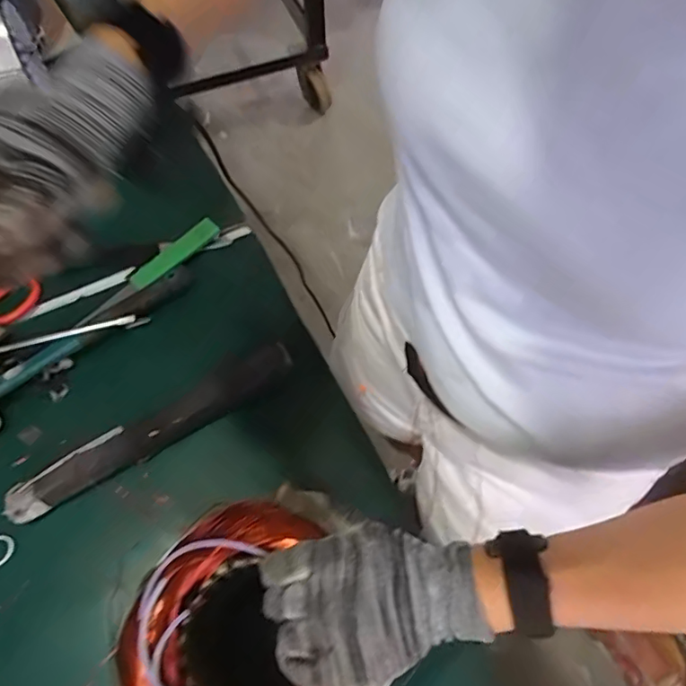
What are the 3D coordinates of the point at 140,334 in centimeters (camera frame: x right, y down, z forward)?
(-22.9, -1.0, 61.1)

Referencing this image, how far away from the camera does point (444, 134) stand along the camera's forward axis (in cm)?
23.1

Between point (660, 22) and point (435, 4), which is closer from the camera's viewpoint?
point (660, 22)

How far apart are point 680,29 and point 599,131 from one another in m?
0.036

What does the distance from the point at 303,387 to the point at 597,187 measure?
0.422 meters

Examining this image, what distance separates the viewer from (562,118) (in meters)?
0.190

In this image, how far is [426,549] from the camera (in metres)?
0.335

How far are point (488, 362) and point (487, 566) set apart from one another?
12.2 cm

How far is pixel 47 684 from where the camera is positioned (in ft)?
1.561

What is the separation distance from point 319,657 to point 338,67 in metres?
2.084

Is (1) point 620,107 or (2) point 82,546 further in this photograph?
(2) point 82,546

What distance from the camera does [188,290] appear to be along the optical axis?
2.073 feet

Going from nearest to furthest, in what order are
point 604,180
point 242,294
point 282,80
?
point 604,180, point 242,294, point 282,80

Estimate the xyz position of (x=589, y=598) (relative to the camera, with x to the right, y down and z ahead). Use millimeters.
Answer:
(134, 138, 293)

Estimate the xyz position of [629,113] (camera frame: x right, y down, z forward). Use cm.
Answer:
(9.2, -7.4, 17.4)

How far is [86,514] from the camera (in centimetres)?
51.4

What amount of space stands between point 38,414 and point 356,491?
34.0cm

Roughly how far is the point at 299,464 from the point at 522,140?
431 millimetres

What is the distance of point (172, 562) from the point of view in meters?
0.323

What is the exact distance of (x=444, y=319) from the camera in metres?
0.353

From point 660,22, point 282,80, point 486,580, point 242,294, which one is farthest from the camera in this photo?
point 282,80

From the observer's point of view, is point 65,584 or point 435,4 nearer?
point 435,4

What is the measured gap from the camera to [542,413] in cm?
34.7
